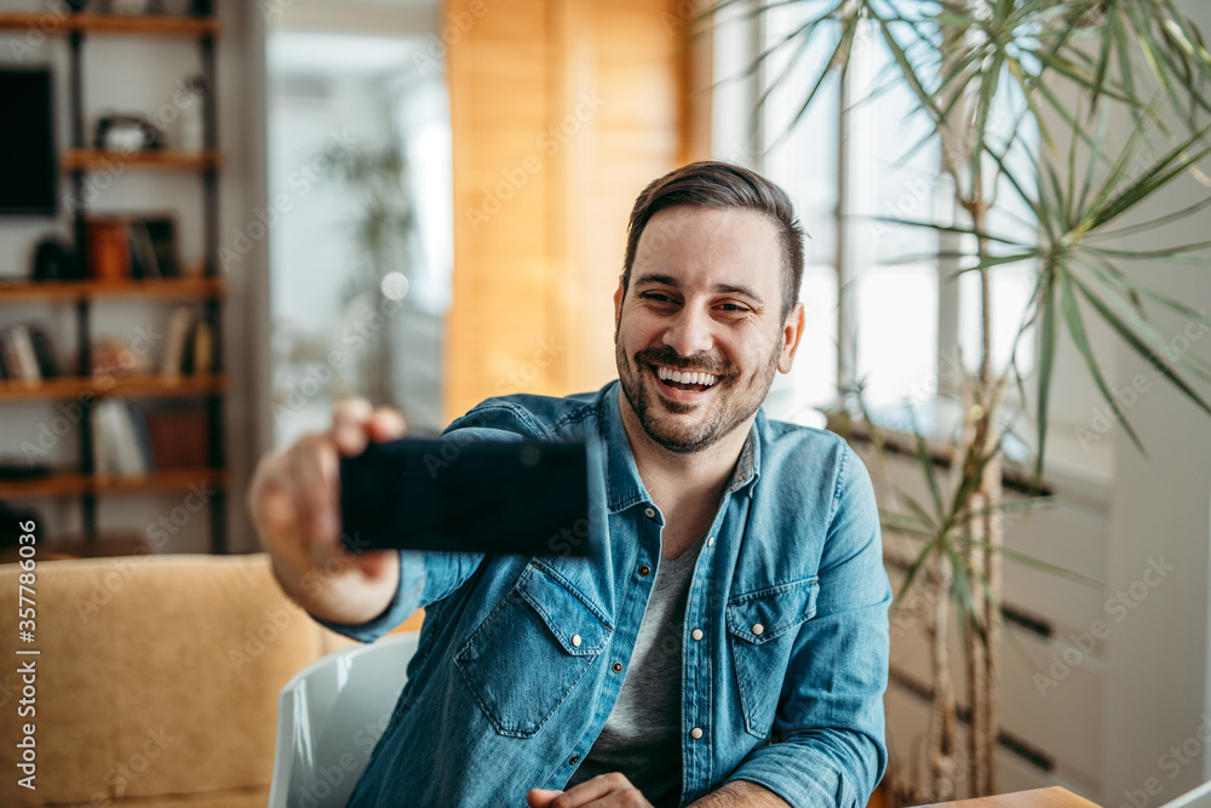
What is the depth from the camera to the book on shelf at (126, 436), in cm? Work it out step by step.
Edges: (122, 400), (122, 475)
Real span across the line of sight ≈ 30.4 cm
Apparent span = 475 − 400 = 75 px
Focal length ≈ 1000 px
Distance = focal length × real span / apparent span = 1000 × 30.4 / 75 = 405.3 cm
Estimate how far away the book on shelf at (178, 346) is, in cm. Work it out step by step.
Edges: (184, 306), (169, 376)
Real span across the line of sight ≈ 29.7 cm
Apparent span = √((184 − 169)² + (376 − 306)²) = 72 px
Distance = focal length × real span / apparent span = 1000 × 29.7 / 72 = 412.5 cm
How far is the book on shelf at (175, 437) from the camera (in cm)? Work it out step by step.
Edges: (146, 431), (207, 431)
Real span across the line of sight ≈ 25.3 cm
Apparent span = 207 − 146 = 61 px
Distance = focal length × real span / apparent span = 1000 × 25.3 / 61 = 414.8 cm
